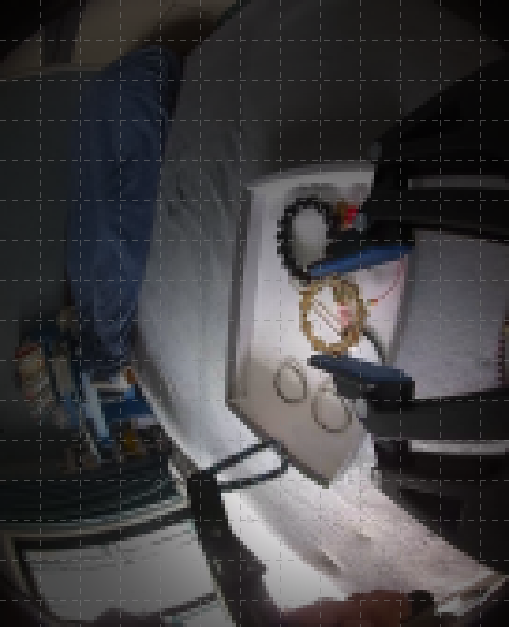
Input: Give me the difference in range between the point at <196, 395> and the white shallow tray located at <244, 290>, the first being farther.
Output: Roughly 191 mm farther from the camera.
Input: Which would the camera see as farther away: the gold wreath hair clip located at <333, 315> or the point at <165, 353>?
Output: That would be the point at <165, 353>.
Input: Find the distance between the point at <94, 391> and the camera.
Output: Looks like 1121 mm.
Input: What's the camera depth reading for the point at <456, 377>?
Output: Close to 131 mm.
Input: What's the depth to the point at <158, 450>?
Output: About 1736 mm.
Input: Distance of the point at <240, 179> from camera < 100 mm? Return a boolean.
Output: false
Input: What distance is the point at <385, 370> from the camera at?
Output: Its depth is about 76 mm.
